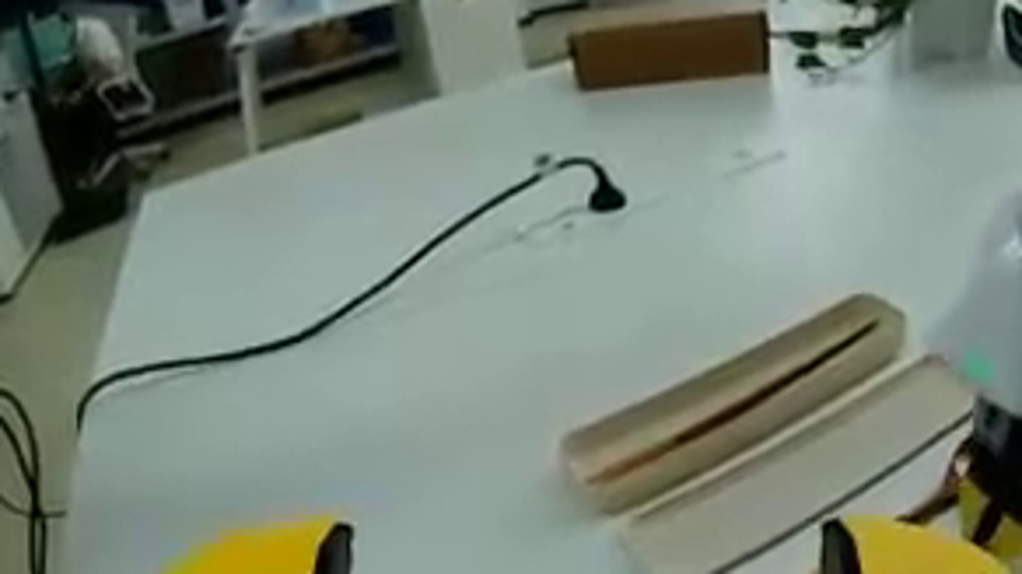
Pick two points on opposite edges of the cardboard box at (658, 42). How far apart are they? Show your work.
Real size ≈ 29.7 cm
Edges: (572, 50), (767, 33)
Size in the image = sqrt((767 - 572)^2 + (50 - 33)^2) = 196 px
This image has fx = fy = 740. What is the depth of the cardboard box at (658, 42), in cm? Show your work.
Distance from the camera = focal length * real size / size in the image = 740 * 29.7 / 196 = 112.1 cm
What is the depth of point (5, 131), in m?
3.071
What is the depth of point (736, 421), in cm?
41.2
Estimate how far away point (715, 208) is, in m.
0.707
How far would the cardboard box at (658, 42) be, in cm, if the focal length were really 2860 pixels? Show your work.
Distance from the camera = focal length * real size / size in the image = 2860 * 29.7 / 196 = 433.4 cm
